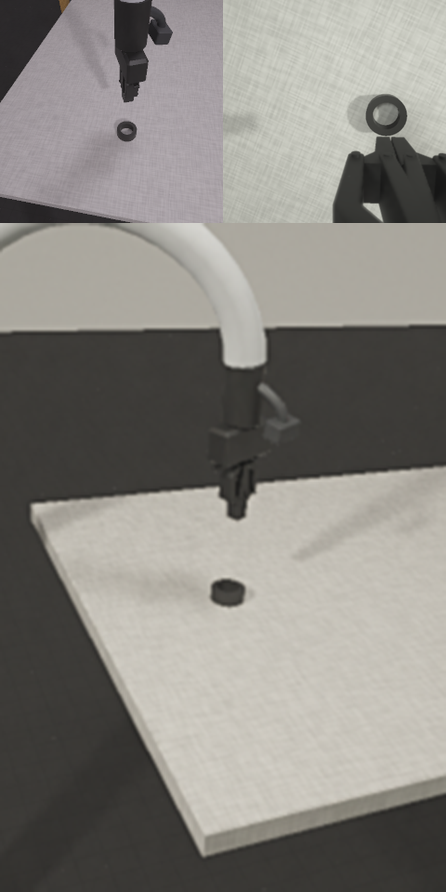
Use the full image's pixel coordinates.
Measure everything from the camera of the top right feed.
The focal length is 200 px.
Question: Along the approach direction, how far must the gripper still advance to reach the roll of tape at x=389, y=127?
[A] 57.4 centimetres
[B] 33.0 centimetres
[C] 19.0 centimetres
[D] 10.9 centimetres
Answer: [D] 10.9 centimetres

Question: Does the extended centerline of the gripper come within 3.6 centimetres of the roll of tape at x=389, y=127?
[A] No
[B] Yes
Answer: [B] Yes

